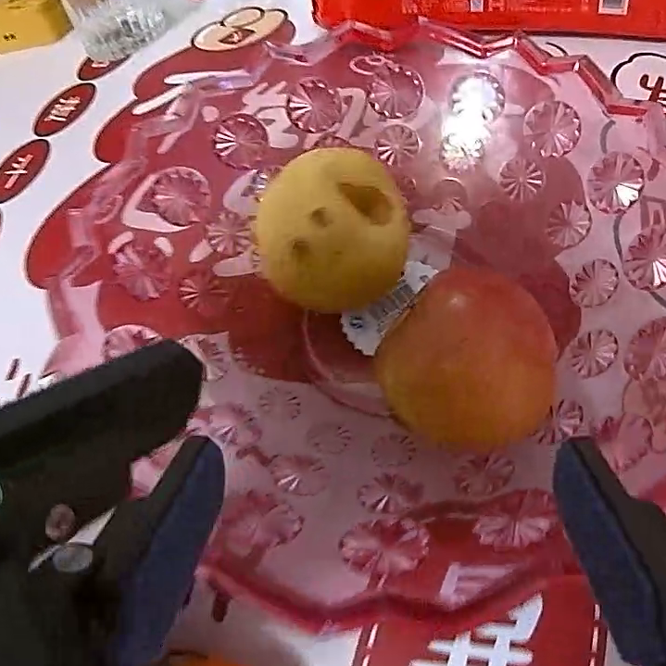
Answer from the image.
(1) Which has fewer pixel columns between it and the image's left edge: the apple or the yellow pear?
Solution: The yellow pear
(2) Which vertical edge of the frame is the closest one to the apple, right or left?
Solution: Right
